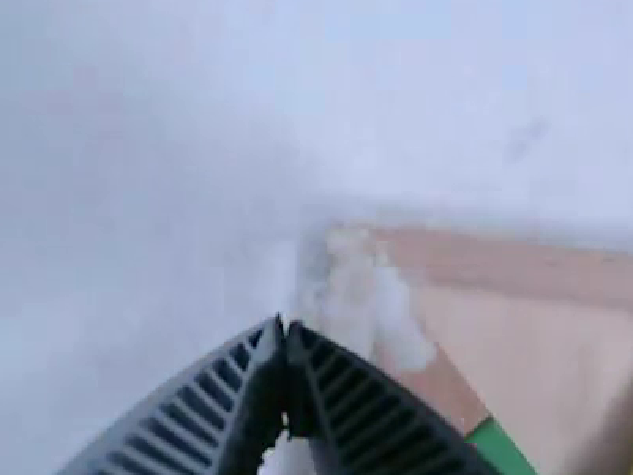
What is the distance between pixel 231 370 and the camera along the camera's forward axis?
4.31 inches

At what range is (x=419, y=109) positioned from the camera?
0.15m

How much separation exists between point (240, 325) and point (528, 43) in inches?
3.29

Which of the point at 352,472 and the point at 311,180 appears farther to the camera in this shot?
the point at 311,180

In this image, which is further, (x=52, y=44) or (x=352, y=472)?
(x=52, y=44)

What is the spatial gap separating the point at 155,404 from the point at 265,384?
0.02 meters

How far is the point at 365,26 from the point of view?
14.6 cm

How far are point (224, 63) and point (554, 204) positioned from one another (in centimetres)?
7.4

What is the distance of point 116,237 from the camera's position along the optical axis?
0.15 meters

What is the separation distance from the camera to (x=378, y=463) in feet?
0.31

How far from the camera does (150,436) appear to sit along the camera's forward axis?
0.10 meters

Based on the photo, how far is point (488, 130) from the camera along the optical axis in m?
0.15

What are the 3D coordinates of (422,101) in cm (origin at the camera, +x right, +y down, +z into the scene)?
(2.2, -2.8, 14.7)

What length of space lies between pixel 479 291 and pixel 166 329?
0.07m

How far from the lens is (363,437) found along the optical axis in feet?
0.32

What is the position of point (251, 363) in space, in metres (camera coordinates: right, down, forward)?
(-0.010, 0.020, 0.111)

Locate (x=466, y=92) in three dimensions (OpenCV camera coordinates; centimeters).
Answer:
(3.1, -3.0, 14.7)

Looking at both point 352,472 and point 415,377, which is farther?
point 415,377

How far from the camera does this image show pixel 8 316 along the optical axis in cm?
15.1
